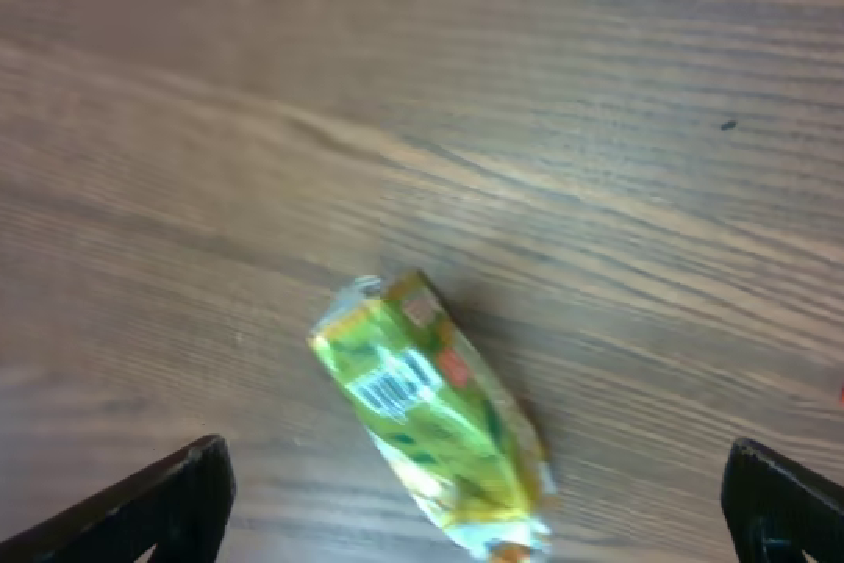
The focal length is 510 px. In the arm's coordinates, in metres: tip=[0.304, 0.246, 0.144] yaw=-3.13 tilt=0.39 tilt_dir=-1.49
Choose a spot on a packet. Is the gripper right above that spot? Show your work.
Packet: pixel (433, 410)
Spot straight below the gripper: (486, 337)
Error right in the picture ≈ -0.019 m
Error up in the picture ≈ -0.020 m
Picture right, in the arm's axes = (cos(yaw), sin(yaw)) = (cos(-3.13), sin(-3.13)) = (-1.000, -0.012)
Picture up, in the arm's axes = (-sin(yaw), cos(yaw)) = (0.012, -1.000)
Move = error right × picture right + error up × picture up = -0.019 × (-1.000, -0.012) + (-0.020) × (0.012, -1.000) = (0.019, 0.020) m
Goal = tip + move = (0.304, 0.246) + (0.019, 0.020) = (0.323, 0.266) m
Length of the move = √(0.019² + 0.020²) = 0.028 m
Lined up (within 0.02 m)? 0.028 ≥ 0.02, so no
